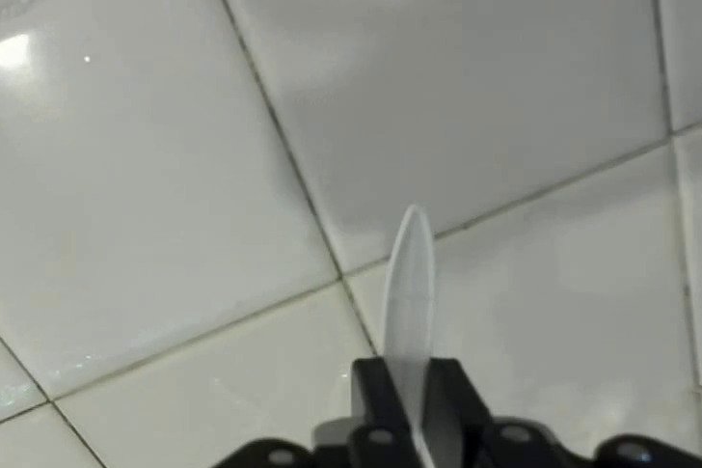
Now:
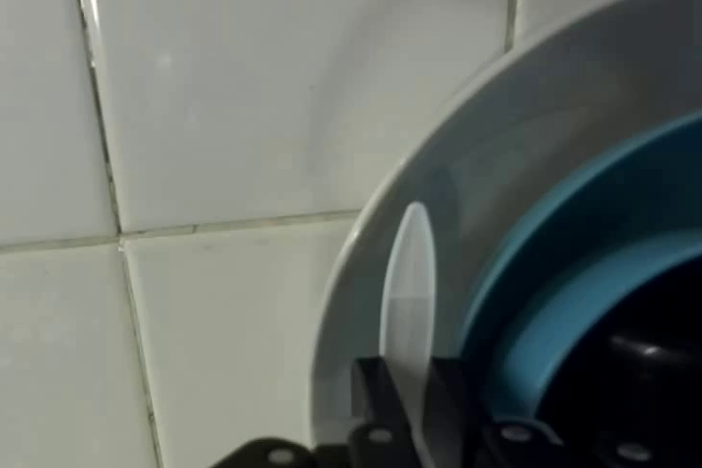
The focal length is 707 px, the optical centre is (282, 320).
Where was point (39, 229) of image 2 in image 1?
[601, 154]
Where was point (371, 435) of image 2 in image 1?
on the gripper
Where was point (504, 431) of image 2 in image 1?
on the gripper
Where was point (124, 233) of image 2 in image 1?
[675, 133]
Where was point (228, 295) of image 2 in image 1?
out of view
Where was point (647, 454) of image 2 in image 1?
on the gripper
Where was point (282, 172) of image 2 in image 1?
out of view
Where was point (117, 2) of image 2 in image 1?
out of view
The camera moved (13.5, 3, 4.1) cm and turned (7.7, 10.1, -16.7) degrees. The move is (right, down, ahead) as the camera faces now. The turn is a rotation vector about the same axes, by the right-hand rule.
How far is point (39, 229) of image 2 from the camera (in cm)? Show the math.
In image 1: (601, 154)
Lens distortion: small
With the camera's turn undone = (601, 154) rotated by (-7.7, -10.1, 16.7) degrees = (477, 331)
Shift in x = 477 - 39 = 438 px
Pixels from centre = 477 - 282 = 195 px
Depth = (focal length * move right - pixels from centre * move ahead) / shift = (707 * 13.5 - 195 * 4.1) / 438 = (9544.5 - 799.5) / 438 = 8745 / 438 = 20.0 cm
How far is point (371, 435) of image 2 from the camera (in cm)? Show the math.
In image 1: it moves with the camera, so can't triangulate
Depth by eye ~ 12.8 cm
